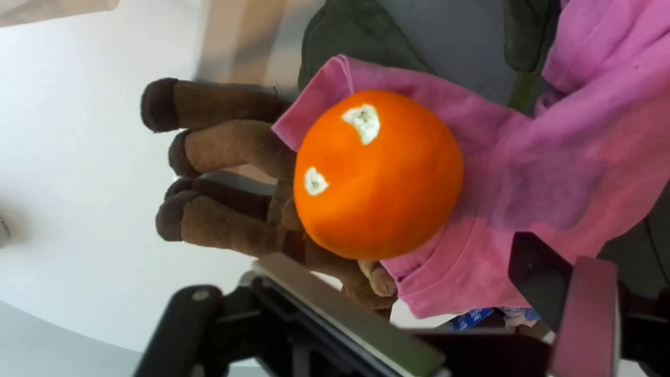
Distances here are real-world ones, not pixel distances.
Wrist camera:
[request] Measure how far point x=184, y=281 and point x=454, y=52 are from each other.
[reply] 510 millimeters.
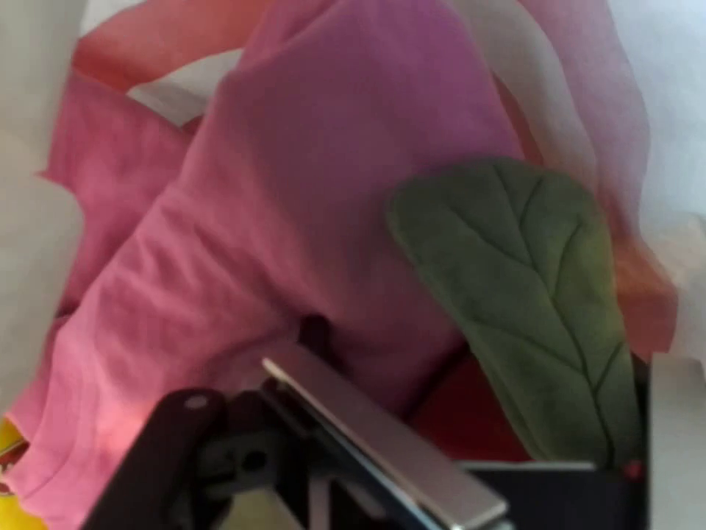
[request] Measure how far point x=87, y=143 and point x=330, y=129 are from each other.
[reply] 119 millimeters.
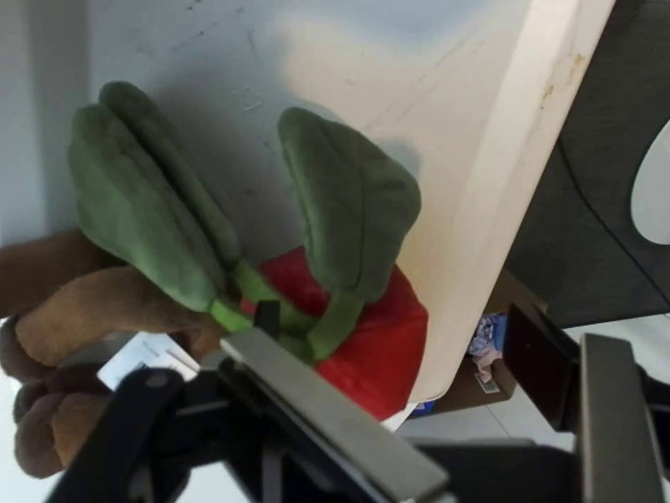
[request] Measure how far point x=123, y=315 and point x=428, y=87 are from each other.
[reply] 172 millimeters.
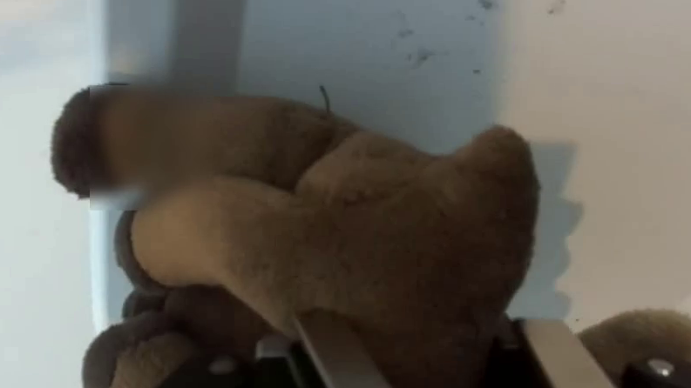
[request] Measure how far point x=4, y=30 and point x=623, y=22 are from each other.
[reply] 284 millimeters.
